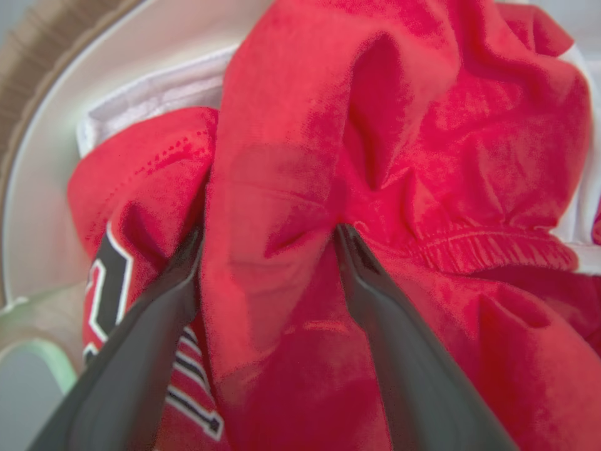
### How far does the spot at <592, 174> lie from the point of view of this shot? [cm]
14.3 cm

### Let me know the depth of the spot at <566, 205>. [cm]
14.9 cm

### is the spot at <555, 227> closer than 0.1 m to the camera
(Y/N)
N

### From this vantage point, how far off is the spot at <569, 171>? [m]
0.139 m

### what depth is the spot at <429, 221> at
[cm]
13.3 cm

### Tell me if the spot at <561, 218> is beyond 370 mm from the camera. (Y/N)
N

